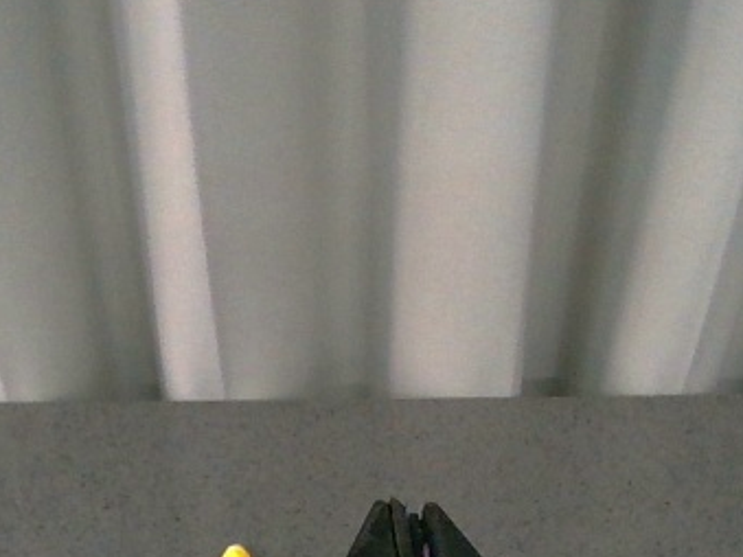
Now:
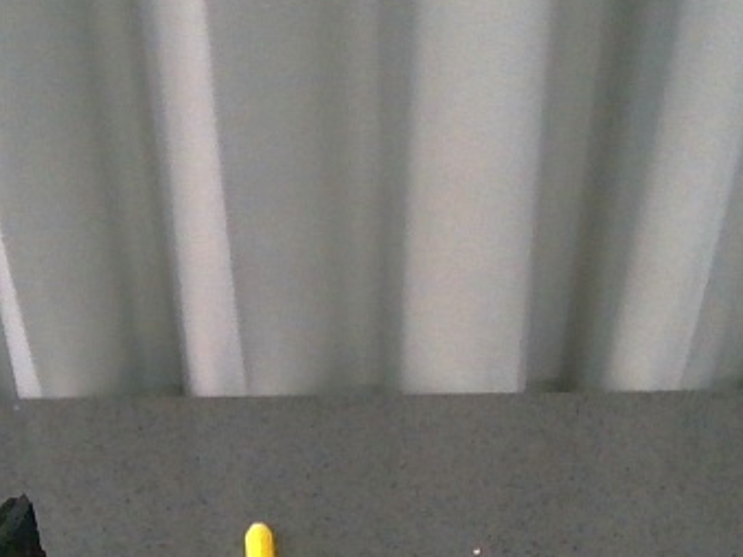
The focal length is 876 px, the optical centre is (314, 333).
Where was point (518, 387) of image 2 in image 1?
[513, 390]
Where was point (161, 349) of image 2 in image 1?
[133, 350]
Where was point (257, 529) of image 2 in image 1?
[234, 552]
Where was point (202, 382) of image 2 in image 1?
[177, 386]
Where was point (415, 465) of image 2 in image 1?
[404, 478]
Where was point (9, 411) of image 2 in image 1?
out of view
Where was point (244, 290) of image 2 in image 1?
[221, 289]
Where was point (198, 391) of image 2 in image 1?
[173, 395]
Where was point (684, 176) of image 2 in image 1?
[694, 169]
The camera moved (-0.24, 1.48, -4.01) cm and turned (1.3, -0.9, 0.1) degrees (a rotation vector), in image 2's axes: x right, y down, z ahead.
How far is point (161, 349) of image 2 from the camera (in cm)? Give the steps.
Same point in image 1: (133, 350)
Lens distortion: small
Corrected for the turn = (133, 350) rotated by (-1.3, 0.9, -0.1) degrees = (147, 370)
Disparity in y = 370 - 349 = 21 px
Pixels from centre = 370 - 333 = 37 px
Depth = (focal length * move down - pixels from centre * move ahead) / disparity = (876 * 1.48 - 37 * (-4.01)) / 21 = (1296.48 - (-148.37)) / 21 = 1444.85 / 21 = 68.8 cm
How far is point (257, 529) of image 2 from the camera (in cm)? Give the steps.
Same point in image 1: (234, 552)
Lens distortion: small
Corrected for the turn = (234, 552) rotated by (-1.3, 0.9, -0.1) degrees = (248, 573)
Disparity in y = 573 - 529 = 44 px
Pixels from centre = 573 - 333 = 240 px
Depth = (focal length * move down - pixels from centre * move ahead) / disparity = (876 * 1.48 - 240 * (-4.01)) / 44 = (1296.48 - (-962.4)) / 44 = 2258.88 / 44 = 51.3 cm
